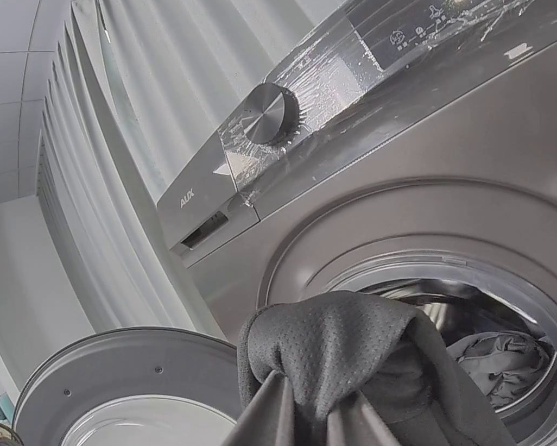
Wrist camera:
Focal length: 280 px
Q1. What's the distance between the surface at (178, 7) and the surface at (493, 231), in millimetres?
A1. About 1394 millimeters.

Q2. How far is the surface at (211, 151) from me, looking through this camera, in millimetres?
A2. About 331 millimeters.

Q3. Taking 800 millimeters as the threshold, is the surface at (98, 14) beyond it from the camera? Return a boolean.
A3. True

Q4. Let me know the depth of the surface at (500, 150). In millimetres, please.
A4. About 158 millimeters.

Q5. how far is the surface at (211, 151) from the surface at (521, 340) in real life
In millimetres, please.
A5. About 490 millimeters.

